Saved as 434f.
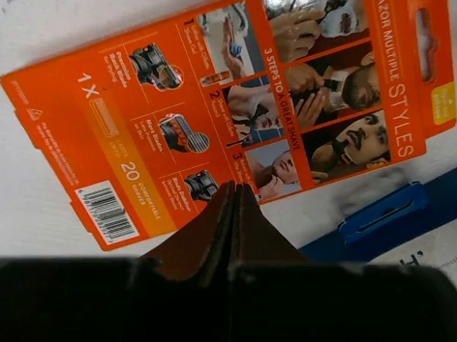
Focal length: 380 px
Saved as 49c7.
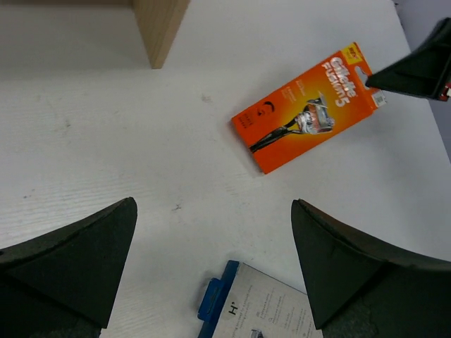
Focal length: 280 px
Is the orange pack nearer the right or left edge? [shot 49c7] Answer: Right.
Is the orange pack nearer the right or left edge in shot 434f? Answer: Right.
